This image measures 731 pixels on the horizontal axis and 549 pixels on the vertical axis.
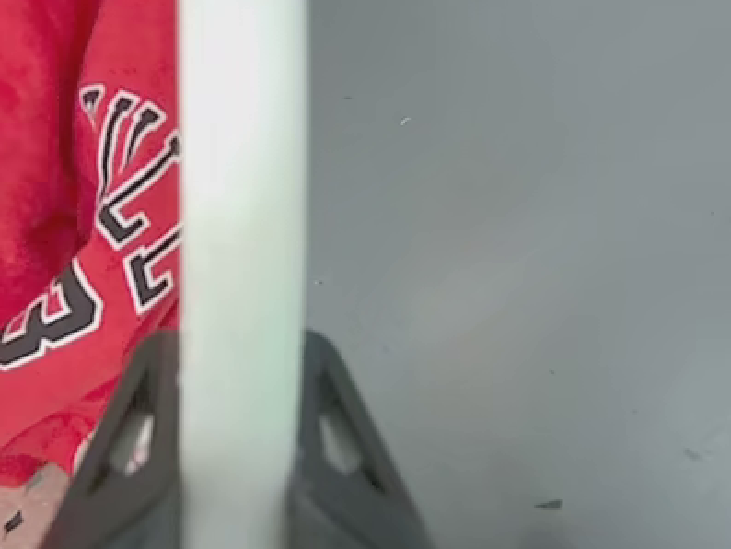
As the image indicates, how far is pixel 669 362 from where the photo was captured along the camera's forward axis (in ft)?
1.53

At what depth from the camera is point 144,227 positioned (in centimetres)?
17.6

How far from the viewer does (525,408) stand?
47.5cm

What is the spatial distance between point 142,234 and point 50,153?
3.0 cm

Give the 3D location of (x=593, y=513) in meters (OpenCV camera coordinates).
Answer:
(0.115, 0.123, 0.488)

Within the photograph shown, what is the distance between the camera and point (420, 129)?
44.4cm

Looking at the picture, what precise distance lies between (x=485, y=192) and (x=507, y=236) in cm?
2.4

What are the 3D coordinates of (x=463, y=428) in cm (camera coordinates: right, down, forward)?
(4.8, 7.8, 47.8)

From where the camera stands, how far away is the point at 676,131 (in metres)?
0.44

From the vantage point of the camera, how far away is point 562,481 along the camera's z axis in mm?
483

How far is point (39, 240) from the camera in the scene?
7.41 inches

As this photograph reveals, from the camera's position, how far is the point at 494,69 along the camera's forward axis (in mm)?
435

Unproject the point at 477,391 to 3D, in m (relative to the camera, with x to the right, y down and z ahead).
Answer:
(0.055, 0.059, 0.474)

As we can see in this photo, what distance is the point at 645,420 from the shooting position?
18.76 inches
